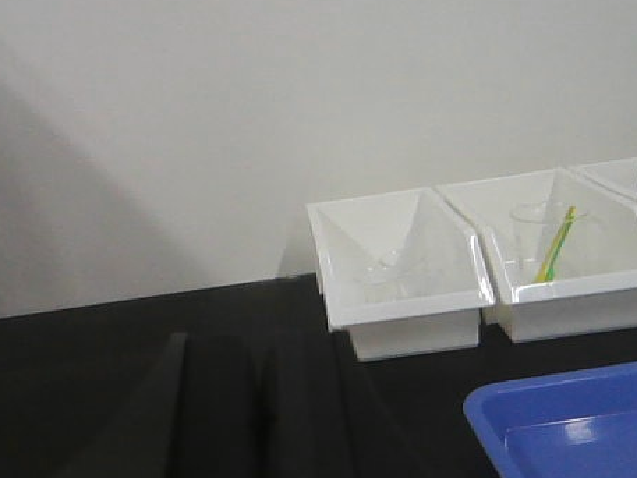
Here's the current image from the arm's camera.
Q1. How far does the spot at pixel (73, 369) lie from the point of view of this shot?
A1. Looks like 29.9 in.

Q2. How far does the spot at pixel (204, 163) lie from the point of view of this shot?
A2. Looks like 35.1 in.

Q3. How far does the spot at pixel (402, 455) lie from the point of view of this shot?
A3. Looks like 3.4 in.

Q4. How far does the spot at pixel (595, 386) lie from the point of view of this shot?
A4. Looks like 22.2 in.

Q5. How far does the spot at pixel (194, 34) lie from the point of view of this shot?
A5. Looks like 33.0 in.

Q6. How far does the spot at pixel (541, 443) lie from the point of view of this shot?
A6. Looks like 21.4 in.

